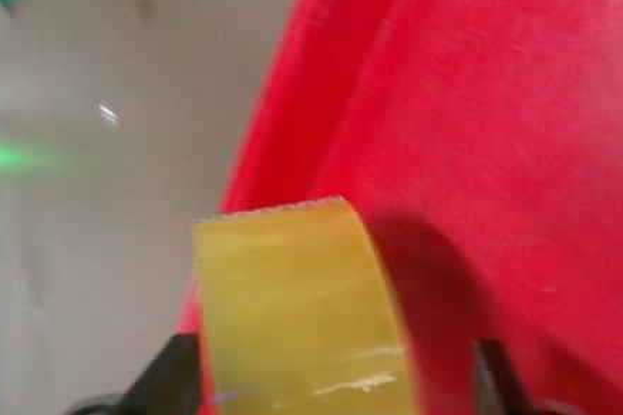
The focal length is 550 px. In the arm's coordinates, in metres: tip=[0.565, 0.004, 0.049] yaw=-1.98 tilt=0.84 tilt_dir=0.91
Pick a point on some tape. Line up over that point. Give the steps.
Tape: pixel (305, 354)
Spot straight below the gripper: (448, 328)
Gap right in the image ≈ 0.023 m (measured parallel to the ground, though from here the point appears left of the landing spot)
Gap up in the image ≈ 0.011 m (measured parallel to the ground, though from here the point appears below the landing spot)
Image right, in the arm's axes = (cos(yaw), sin(yaw)) = (cos(-1.98), sin(-1.98)) = (-0.398, -0.917)
Image up, in the arm's axes = (-sin(yaw), cos(yaw)) = (0.917, -0.398)
Move = gap right * image right + gap up * image up = 0.023 * (-0.398, -0.917) + 0.011 * (0.917, -0.398) = (0.001, -0.025) m
Goal = tip + move = (0.565, 0.004) + (0.001, -0.025) = (0.566, -0.021) m
Distance to move = sqrt(0.001^2 + (-0.025)^2) = 0.025 m
Already lined up (within 0.02 m)? 0.025 >= 0.02, so no
